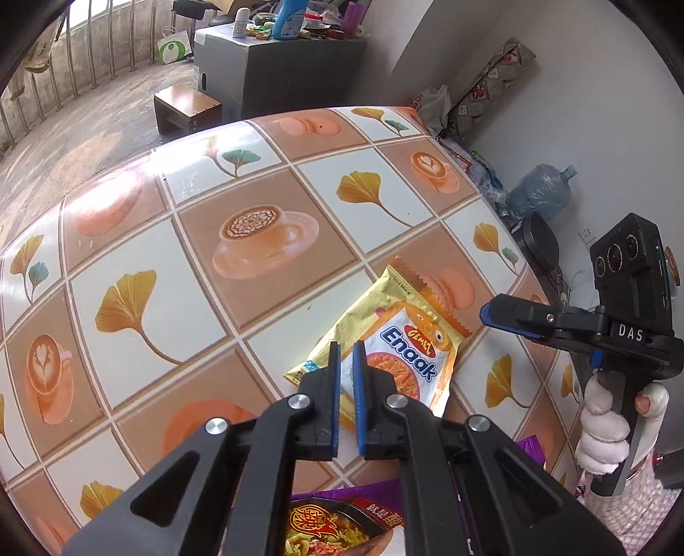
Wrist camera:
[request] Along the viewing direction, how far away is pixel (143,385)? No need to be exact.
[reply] 109 mm.
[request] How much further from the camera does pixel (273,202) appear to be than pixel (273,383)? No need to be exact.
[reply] 42 mm.
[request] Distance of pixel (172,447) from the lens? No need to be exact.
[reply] 102 mm.
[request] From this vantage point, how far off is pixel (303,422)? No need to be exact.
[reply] 69 mm.
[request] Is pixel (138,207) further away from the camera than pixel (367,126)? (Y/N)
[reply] N.
